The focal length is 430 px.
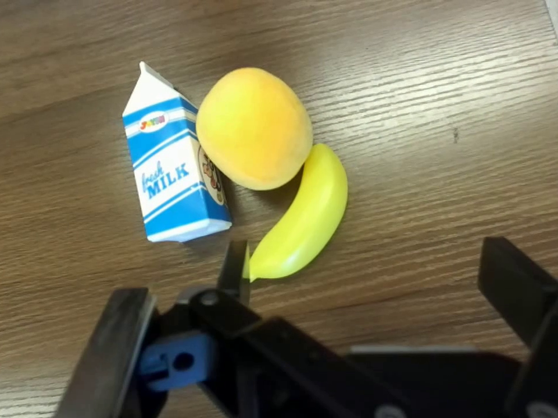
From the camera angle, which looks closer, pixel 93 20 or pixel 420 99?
pixel 420 99

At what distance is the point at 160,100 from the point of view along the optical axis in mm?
250

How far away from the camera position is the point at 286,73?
0.927ft

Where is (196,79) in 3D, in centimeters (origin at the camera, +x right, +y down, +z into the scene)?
(-5.6, -8.9, 29.5)

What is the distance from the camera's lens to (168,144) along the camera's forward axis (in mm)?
245

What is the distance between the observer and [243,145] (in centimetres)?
22.2

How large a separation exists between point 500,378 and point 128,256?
9.88 inches

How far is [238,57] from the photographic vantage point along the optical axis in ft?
0.954

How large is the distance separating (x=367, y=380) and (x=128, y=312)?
61mm

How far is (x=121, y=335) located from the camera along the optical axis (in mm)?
99

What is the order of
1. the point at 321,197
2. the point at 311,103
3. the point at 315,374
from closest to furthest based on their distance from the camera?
the point at 315,374 < the point at 321,197 < the point at 311,103

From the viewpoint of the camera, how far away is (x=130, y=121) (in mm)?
254

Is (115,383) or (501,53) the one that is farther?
(501,53)

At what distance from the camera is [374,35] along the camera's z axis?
0.273m

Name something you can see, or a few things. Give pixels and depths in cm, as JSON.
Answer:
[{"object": "ball", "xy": [254, 128], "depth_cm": 21.9}, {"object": "banana", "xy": [313, 215], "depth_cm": 24.6}, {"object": "carton", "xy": [174, 170], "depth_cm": 24.2}]

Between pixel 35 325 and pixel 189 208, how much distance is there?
0.154m

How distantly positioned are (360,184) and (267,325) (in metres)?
0.183

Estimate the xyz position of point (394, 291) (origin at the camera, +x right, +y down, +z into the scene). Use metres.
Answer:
(0.070, 0.050, 0.255)
